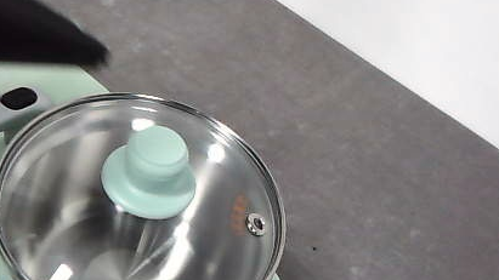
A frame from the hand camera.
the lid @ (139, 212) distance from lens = 11 inches
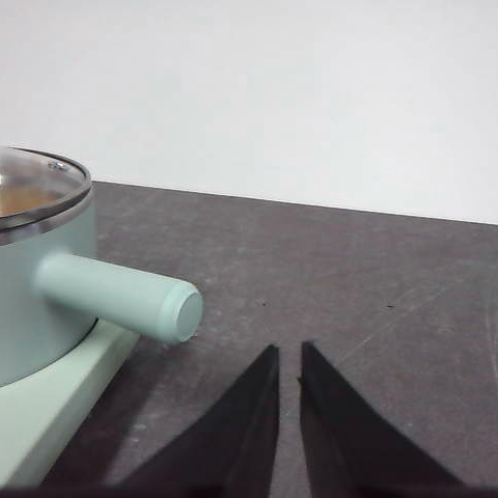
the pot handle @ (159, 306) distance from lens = 9 inches
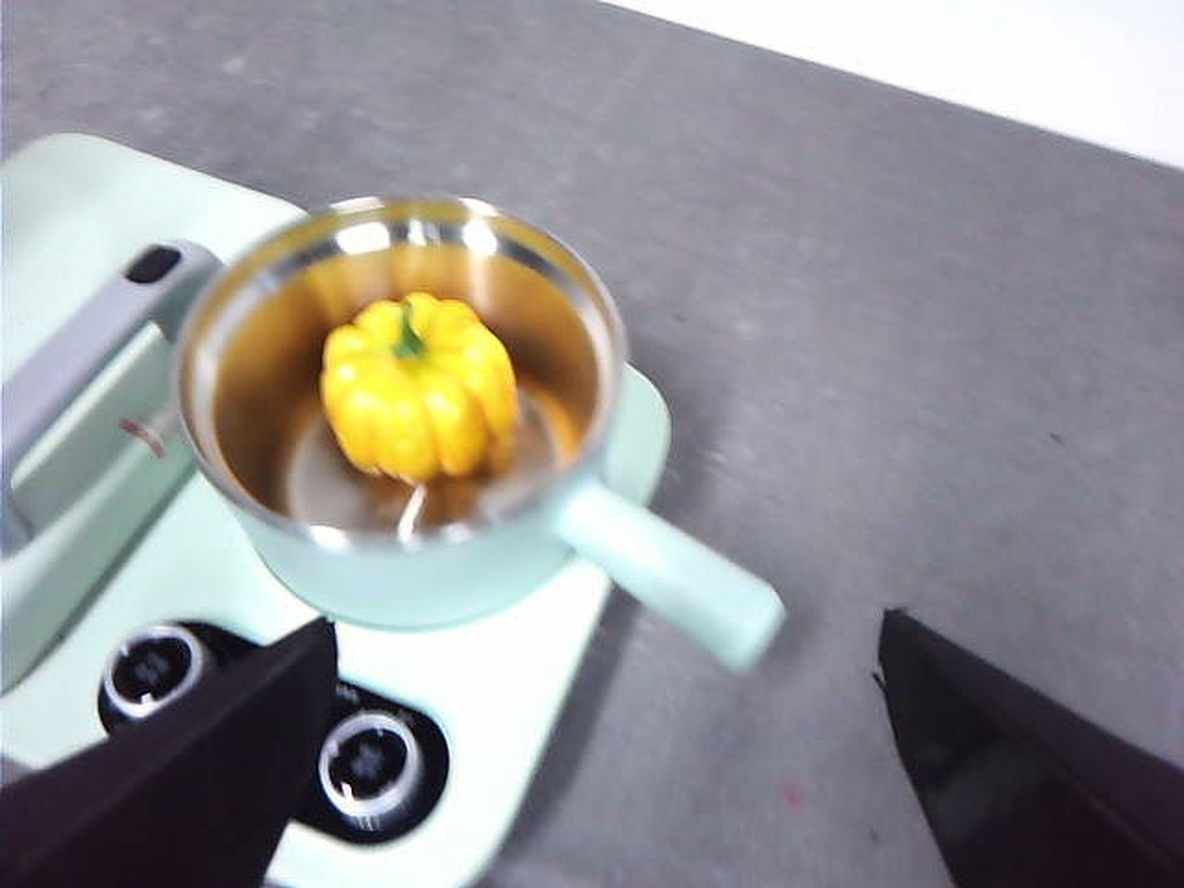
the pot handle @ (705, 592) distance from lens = 11 inches
